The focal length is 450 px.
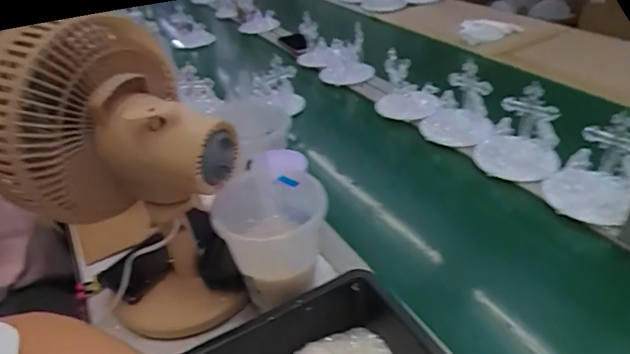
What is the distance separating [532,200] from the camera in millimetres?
715

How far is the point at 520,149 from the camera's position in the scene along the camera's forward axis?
73.2 cm

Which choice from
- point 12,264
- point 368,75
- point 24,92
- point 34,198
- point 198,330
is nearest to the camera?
point 24,92

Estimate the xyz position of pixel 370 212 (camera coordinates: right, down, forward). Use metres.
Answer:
(0.086, 0.055, 0.687)

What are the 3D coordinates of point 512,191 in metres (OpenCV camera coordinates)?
(0.337, 0.024, 0.759)

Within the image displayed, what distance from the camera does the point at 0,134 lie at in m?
0.373

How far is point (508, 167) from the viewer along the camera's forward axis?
29.20 inches

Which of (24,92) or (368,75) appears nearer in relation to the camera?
(24,92)

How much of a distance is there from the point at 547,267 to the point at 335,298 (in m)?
0.469

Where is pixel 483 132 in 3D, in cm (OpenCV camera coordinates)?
(31.3, -8.3, 82.7)

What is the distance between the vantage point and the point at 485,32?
1204 millimetres

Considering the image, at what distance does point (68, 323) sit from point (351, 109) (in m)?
0.824

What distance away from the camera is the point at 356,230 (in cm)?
70.5

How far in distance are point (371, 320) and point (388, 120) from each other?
1.701ft

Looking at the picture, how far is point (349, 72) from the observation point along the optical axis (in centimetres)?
110.5

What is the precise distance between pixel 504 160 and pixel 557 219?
0.422ft

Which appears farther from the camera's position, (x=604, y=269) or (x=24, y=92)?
(x=604, y=269)

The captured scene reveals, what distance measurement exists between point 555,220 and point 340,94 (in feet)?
1.760

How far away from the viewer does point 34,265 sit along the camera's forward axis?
75.9 centimetres

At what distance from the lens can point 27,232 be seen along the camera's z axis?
2.468ft

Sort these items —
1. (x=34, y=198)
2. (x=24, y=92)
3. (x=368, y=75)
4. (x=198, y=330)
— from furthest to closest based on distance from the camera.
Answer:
(x=368, y=75) → (x=198, y=330) → (x=34, y=198) → (x=24, y=92)

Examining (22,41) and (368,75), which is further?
(368,75)

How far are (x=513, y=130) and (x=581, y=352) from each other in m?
0.372
